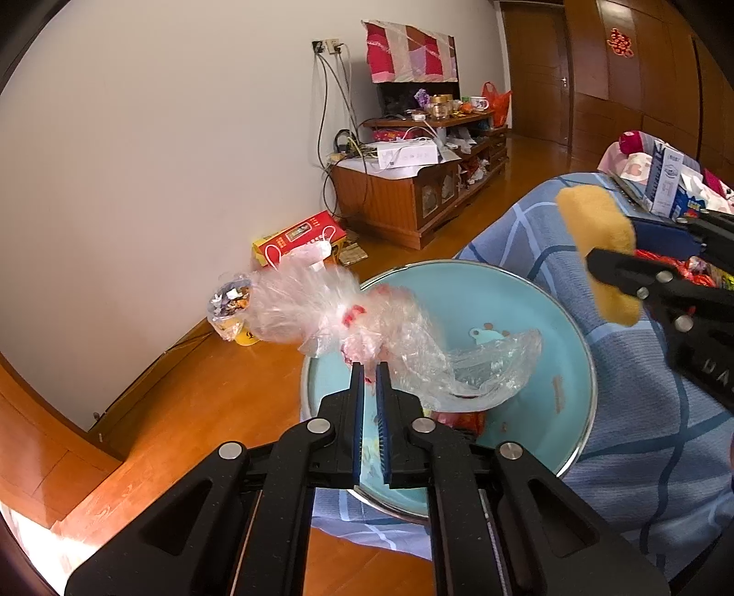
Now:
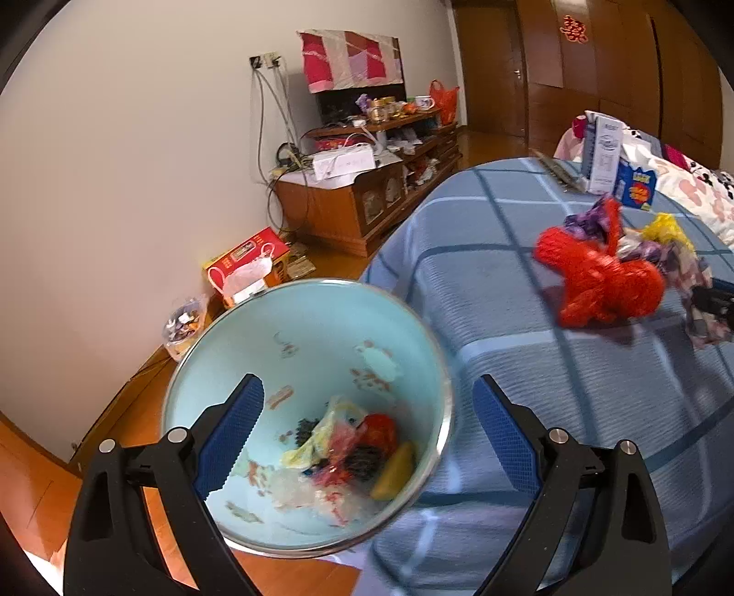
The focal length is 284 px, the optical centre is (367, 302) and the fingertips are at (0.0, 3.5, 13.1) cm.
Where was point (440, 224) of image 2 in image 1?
[552, 225]
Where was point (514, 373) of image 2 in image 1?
[634, 349]
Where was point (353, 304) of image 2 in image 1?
[485, 287]
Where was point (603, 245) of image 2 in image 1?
[680, 262]
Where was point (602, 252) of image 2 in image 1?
[682, 267]
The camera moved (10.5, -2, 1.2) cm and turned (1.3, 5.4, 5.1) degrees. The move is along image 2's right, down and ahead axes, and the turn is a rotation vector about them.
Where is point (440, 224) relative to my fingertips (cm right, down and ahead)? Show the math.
Match in image 1: (552, 225)
Lens distortion: too large to triangulate
Depth by eye ~ 27.9 cm
Right of the camera ~ 7.5 cm
Down from the camera ~ -8.0 cm
From the fingertips = (right, down, depth) - fingertips = (7.5, -8.0, 27.9) - (0.0, 3.5, 13.1) = (7.5, -11.5, 14.8) cm
Between the fingers? no
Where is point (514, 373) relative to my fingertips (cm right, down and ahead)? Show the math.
Match in image 1: (634, 349)
Lens distortion: too large to triangulate
Depth by eye ~ 14.7 cm
Right of the camera ~ 8.6 cm
Down from the camera ~ 4.2 cm
From the fingertips = (right, down, depth) - fingertips = (8.6, 4.2, 14.7) - (0.0, 3.5, 13.1) = (8.6, 0.7, 1.6) cm
Between the fingers? no
